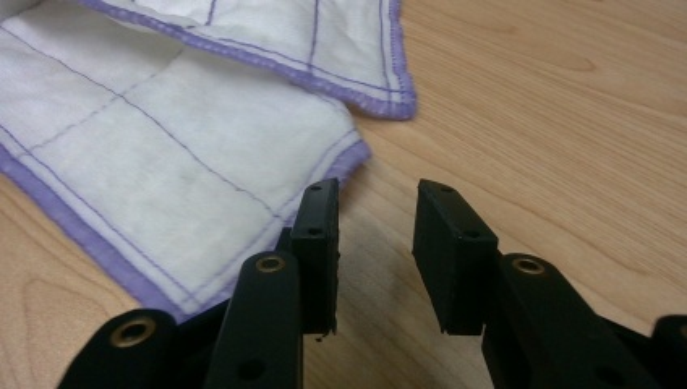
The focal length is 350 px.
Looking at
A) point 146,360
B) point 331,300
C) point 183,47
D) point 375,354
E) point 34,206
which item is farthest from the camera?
point 183,47

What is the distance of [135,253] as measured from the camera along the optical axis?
11.2 centimetres

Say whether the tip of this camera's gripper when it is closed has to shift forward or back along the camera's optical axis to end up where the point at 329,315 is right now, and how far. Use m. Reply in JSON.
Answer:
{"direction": "back", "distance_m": 0.038}

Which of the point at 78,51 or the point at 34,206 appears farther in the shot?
the point at 78,51

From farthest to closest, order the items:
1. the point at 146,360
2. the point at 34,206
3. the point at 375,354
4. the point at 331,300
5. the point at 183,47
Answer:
the point at 183,47 > the point at 34,206 > the point at 375,354 > the point at 331,300 > the point at 146,360

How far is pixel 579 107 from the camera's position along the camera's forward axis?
6.08 inches

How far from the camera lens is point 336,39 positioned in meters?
0.16

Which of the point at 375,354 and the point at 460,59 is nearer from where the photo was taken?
the point at 375,354

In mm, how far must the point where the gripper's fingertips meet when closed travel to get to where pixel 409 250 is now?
18

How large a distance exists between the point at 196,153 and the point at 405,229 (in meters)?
0.08

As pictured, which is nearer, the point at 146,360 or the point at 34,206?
the point at 146,360

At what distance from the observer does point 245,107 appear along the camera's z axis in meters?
0.13

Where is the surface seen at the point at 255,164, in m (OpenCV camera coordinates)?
(-0.031, -0.011, 0.125)

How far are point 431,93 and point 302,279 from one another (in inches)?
4.51

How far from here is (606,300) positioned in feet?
0.36

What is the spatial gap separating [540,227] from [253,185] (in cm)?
10.0

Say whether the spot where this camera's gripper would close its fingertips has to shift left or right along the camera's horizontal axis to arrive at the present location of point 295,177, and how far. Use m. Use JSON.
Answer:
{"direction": "left", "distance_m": 0.024}

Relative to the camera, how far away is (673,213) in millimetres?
127

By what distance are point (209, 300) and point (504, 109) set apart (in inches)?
5.40

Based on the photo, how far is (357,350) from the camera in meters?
0.10

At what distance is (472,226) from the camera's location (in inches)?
2.87

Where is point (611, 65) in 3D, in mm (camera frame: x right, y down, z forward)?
(131, -63, 171)

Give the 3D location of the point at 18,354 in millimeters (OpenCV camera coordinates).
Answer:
(-89, 44, 97)

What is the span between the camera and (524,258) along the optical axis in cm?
6.9

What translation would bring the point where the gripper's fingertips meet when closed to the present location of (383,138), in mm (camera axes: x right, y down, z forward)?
(7, -29, 29)

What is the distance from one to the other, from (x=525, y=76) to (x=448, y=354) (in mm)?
132

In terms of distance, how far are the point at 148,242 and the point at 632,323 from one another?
0.15 m
